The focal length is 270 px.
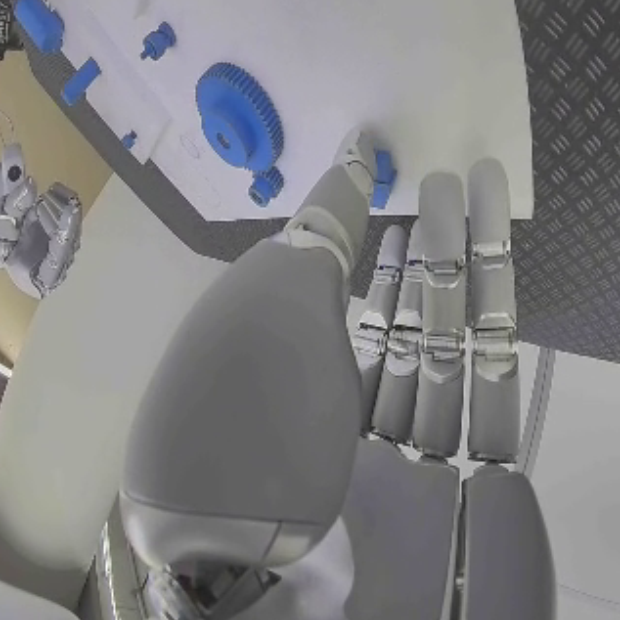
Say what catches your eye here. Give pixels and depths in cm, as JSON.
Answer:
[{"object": "blue gear", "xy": [237, 112], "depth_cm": 12.2}]

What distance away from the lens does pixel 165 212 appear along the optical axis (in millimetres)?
459

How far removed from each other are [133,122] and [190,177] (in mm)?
76

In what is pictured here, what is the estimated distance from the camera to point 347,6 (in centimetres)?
6.9

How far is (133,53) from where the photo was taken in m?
0.130

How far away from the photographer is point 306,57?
0.094 meters

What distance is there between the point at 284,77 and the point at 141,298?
4.545 feet

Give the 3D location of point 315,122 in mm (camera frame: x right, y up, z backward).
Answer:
(3, 76, -122)

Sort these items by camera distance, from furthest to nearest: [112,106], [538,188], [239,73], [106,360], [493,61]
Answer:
1. [106,360]
2. [112,106]
3. [239,73]
4. [538,188]
5. [493,61]

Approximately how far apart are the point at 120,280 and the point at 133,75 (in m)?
1.244

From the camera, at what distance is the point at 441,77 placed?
0.073m

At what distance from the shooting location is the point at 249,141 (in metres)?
0.132

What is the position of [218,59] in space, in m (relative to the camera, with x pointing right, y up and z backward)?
(-0.052, 0.108, -0.115)

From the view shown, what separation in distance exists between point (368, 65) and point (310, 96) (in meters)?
0.035

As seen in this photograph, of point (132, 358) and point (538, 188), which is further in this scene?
point (132, 358)

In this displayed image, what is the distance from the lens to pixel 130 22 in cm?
10.6

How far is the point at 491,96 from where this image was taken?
6.8 cm

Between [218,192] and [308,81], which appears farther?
[218,192]
